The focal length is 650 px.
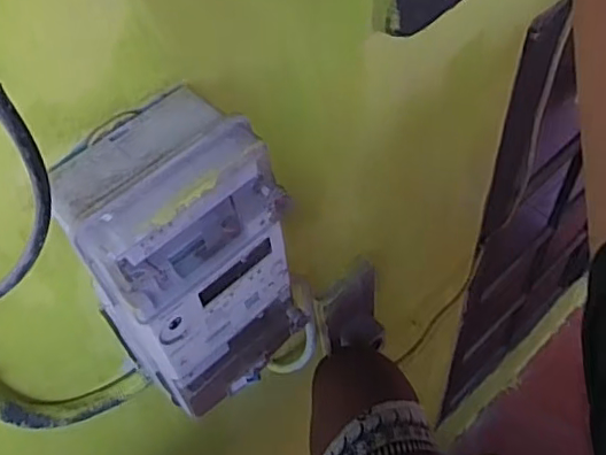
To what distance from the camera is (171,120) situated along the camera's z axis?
438 mm

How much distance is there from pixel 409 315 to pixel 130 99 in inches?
38.86

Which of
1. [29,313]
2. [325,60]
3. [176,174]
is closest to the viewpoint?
[176,174]

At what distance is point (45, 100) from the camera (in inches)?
15.40

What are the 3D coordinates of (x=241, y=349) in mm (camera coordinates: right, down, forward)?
(-56, 111, 587)

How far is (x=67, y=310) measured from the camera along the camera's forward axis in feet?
1.765

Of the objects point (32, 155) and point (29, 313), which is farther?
point (29, 313)

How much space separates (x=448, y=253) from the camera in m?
1.269

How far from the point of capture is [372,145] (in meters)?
0.722

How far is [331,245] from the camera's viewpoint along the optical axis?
807mm

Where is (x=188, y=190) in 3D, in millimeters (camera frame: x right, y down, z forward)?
(-70, -23, 397)

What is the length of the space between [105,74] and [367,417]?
52.8cm

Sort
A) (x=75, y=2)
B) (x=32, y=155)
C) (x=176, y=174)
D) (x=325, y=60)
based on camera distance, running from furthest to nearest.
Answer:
(x=325, y=60), (x=176, y=174), (x=75, y=2), (x=32, y=155)

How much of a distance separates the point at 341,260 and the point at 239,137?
463mm

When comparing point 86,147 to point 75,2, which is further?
point 86,147

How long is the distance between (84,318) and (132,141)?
20.6 centimetres

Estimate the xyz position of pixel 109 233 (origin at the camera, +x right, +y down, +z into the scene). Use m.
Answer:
(-0.116, 0.004, 0.389)

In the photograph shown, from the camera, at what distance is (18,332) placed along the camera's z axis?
1.646ft

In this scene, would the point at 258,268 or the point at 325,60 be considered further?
the point at 325,60

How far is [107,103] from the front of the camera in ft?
1.415

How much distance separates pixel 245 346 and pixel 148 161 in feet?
0.774

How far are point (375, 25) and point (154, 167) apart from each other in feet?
0.904

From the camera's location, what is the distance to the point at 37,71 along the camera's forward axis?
1.234ft
